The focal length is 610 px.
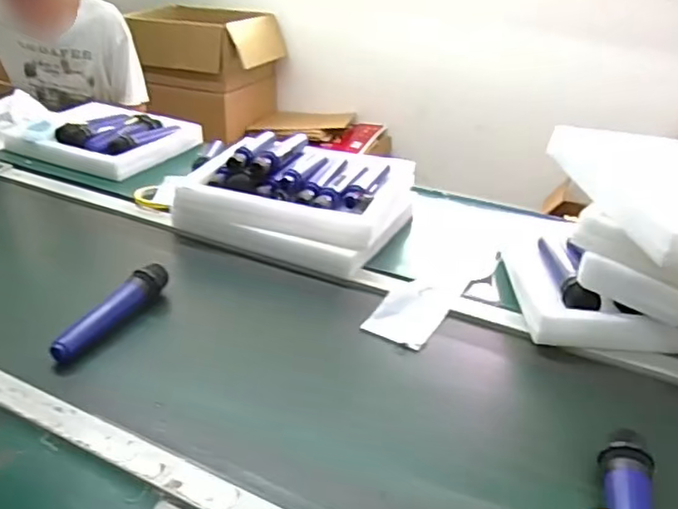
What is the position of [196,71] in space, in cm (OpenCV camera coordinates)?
(-57.9, -74.1, 244.1)

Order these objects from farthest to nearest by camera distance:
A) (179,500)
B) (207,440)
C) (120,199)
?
1. (120,199)
2. (207,440)
3. (179,500)

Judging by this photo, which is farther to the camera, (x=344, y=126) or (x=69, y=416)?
(x=344, y=126)

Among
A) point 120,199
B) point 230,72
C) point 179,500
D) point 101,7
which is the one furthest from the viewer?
point 230,72

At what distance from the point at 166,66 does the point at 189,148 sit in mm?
1162

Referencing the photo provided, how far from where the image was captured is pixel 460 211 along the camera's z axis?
45.59 inches

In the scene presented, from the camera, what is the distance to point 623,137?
968 mm

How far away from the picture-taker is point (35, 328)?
1.074 m

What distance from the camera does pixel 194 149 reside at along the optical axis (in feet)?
4.581

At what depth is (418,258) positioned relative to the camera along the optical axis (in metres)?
1.146

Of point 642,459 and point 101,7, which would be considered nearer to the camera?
point 642,459

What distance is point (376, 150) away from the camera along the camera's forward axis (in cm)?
263.3

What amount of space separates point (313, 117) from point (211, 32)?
1.901 ft

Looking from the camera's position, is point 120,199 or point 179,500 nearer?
point 179,500

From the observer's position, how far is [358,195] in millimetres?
1008

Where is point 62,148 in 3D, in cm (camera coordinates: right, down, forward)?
(-58.8, -22.5, 126.6)

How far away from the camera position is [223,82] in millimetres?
2503

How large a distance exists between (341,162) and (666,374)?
64.2cm

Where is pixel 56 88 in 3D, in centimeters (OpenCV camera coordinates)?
(-82.8, -48.7, 174.6)

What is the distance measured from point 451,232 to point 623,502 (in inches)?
24.90

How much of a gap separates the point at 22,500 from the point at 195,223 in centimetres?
53.1

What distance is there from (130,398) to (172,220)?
416 millimetres

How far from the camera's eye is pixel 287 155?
1.095m
